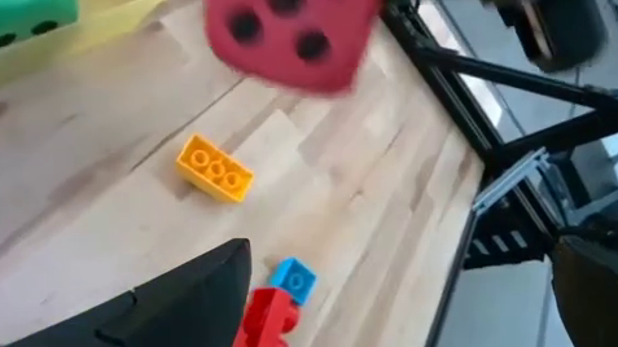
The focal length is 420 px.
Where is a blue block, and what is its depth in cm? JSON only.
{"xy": [296, 279], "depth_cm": 38.2}
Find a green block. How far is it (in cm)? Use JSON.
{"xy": [11, 0], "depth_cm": 22.8}
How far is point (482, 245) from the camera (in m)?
0.839
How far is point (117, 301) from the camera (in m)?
0.073
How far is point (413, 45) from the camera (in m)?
0.644
